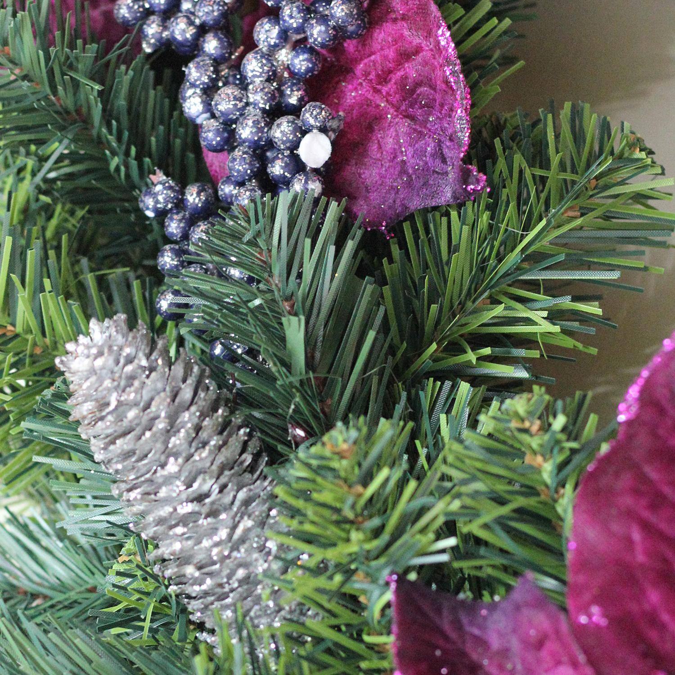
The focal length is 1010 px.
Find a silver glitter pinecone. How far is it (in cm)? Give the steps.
Position in the image: (177, 468)
Opposite edges: (94, 320), (267, 625)
Apparent size = sqrt((267 - 94)**2 + (625 - 320)**2) = 351 px
Real size ~ 9.2 cm
Distance = focal length * real size / apparent size = 1010 * 9.2 / 351 = 26.5 cm
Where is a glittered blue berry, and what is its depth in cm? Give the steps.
Position in the image: (184, 33)
Opposite edges: (181, 13), (187, 54)
Apparent size = sqrt((187 - 181)**2 + (54 - 13)**2) = 41 px
Real size ~ 1.4 cm
Distance = focal length * real size / apparent size = 1010 * 1.4 / 41 = 34.5 cm
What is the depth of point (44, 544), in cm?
35.1
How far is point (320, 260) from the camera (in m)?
0.28
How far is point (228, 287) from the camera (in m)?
0.28
